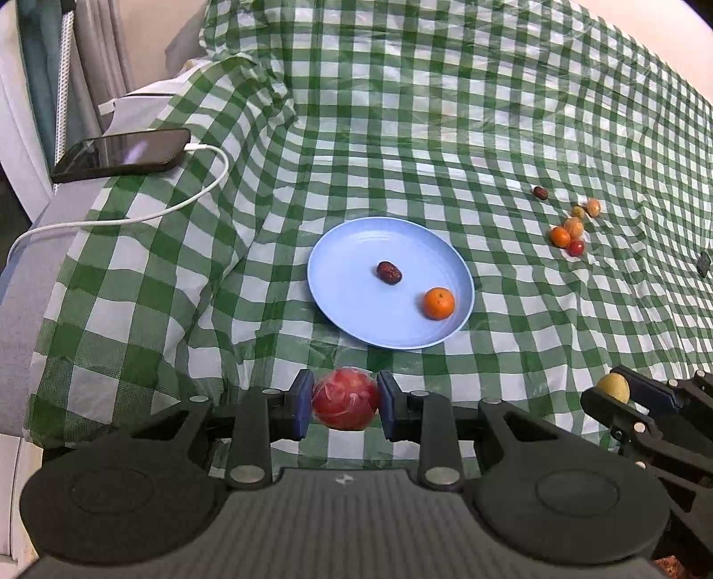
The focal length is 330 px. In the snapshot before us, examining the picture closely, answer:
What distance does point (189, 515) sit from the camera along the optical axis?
0.043 meters

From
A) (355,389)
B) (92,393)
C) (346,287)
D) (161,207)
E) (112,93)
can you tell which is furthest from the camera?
(112,93)

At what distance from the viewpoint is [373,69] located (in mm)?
522

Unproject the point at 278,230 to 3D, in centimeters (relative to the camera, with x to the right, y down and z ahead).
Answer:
(-9.1, -9.2, 44.1)

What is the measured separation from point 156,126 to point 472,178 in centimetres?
52.2

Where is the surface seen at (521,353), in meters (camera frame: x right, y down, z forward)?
(0.206, 0.066, 0.347)

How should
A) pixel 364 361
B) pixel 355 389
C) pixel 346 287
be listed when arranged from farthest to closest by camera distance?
pixel 346 287, pixel 364 361, pixel 355 389

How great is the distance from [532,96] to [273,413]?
752 mm

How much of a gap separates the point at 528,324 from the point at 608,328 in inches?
6.57

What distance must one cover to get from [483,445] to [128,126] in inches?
18.89

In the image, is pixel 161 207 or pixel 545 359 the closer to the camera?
pixel 161 207

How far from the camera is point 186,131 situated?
11.54 inches

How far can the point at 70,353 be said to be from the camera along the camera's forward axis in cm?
15.5

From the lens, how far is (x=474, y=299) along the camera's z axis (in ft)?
1.296

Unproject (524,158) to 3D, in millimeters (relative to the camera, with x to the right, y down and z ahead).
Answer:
(385, -299, 594)

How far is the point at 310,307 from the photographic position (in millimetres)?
366

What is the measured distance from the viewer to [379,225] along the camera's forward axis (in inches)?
17.33

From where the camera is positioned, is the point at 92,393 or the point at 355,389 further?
the point at 92,393

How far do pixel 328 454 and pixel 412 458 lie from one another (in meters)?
0.079

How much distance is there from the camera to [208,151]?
339mm

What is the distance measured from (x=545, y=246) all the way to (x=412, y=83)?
39.2 centimetres

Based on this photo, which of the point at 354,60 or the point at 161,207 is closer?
the point at 161,207

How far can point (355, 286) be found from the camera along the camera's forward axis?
0.391 m
